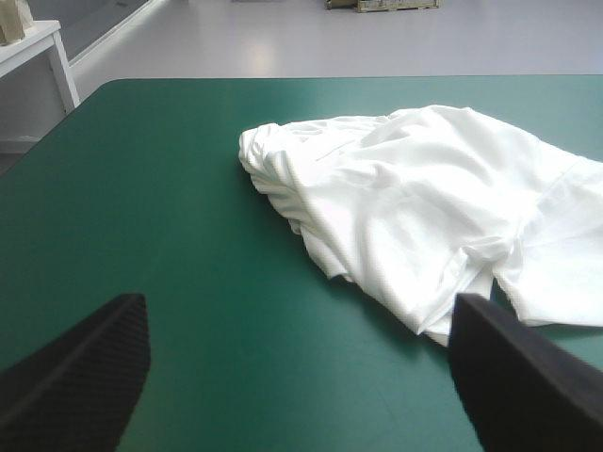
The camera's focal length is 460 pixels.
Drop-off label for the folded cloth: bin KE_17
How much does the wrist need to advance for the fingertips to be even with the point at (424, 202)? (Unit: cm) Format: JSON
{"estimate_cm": 25.2}
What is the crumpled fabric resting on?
The crumpled fabric is lying on a dark green tabletop.
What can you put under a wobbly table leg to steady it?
A folded piece of cardboard.
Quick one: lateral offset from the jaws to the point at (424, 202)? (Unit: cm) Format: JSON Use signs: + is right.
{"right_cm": 10.3}
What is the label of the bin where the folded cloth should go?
KE_17
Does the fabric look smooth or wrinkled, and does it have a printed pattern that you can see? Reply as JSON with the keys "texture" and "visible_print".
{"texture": "wrinkled", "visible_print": false}
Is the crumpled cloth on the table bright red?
No, it's white.
